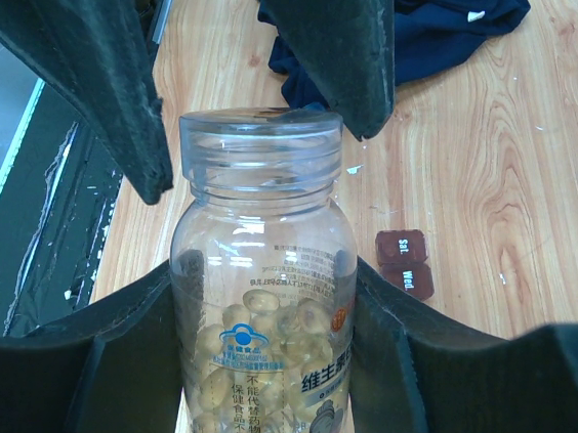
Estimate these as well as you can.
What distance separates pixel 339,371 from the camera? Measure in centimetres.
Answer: Approximately 10.6 cm.
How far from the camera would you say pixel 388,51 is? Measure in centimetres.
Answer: Approximately 10.2 cm.
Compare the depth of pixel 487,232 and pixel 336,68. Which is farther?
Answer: Pixel 487,232.
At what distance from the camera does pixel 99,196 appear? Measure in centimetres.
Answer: Approximately 38.4 cm.
